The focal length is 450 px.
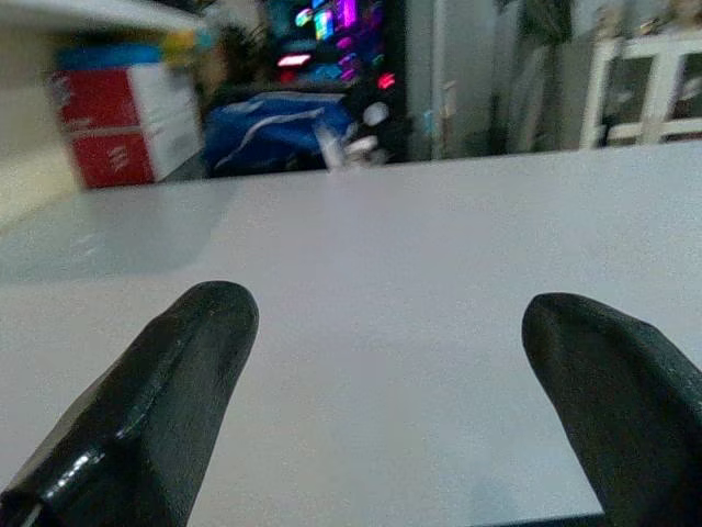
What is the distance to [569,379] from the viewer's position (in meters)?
0.09

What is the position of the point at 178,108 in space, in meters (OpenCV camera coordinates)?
(-0.347, -0.304, 0.876)

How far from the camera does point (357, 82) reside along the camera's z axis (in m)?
0.97

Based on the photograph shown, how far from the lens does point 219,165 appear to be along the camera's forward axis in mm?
839

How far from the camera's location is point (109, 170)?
0.77 metres

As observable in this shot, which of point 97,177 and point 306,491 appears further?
point 97,177

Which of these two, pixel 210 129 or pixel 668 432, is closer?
pixel 668 432

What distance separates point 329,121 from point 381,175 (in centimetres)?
15.2

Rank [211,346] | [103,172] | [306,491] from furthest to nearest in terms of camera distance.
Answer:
[103,172], [306,491], [211,346]

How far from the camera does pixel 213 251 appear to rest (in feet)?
1.66

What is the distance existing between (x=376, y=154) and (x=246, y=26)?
45.4 cm

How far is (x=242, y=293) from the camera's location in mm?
99

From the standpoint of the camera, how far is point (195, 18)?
0.91m

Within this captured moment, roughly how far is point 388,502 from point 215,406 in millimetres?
156

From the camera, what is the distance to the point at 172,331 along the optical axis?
0.07 metres

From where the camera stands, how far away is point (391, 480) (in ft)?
0.72

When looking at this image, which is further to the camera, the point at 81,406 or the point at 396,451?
the point at 396,451

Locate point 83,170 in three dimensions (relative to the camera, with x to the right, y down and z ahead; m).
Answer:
(-0.465, -0.158, 0.764)

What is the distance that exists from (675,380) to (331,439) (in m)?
0.20

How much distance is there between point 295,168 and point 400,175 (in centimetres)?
20.2

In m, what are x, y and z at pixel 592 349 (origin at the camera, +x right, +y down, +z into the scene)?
(0.043, 0.016, 0.080)

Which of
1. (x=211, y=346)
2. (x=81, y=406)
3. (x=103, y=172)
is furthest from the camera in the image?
(x=103, y=172)
